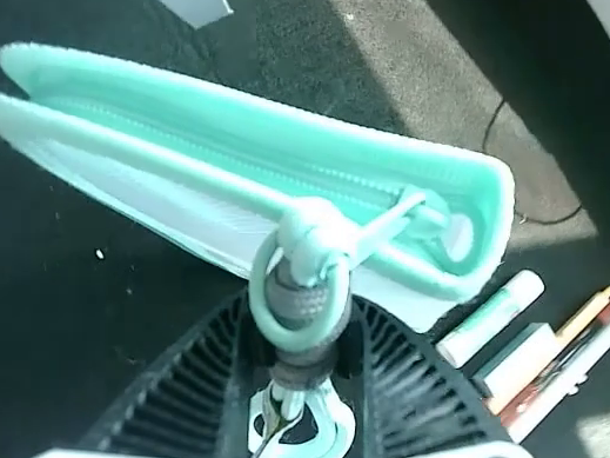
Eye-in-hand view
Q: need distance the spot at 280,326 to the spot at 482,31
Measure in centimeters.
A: 37.4cm
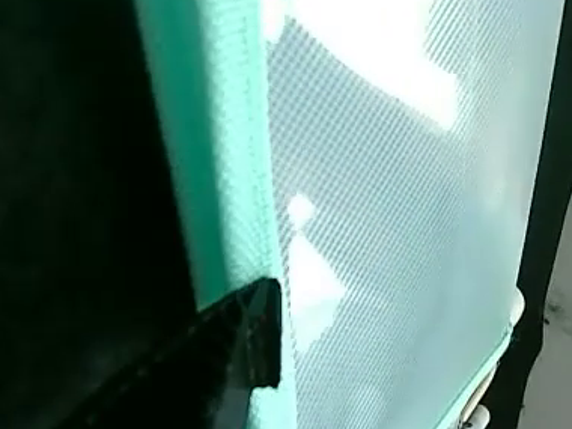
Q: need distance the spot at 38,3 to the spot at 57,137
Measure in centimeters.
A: 2.2cm
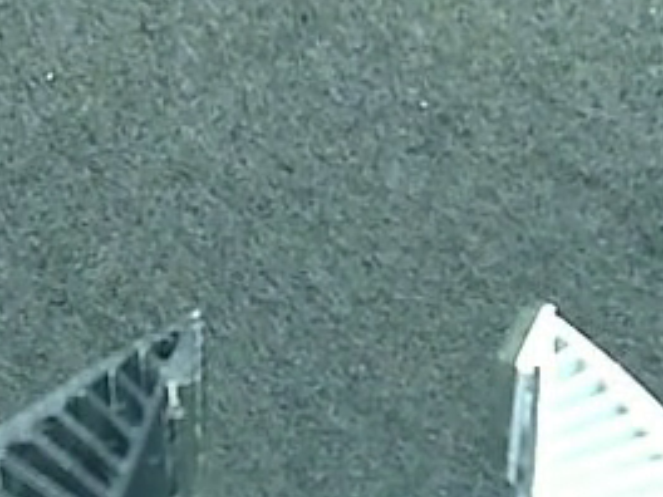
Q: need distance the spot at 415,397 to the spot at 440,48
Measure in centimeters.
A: 5.1cm
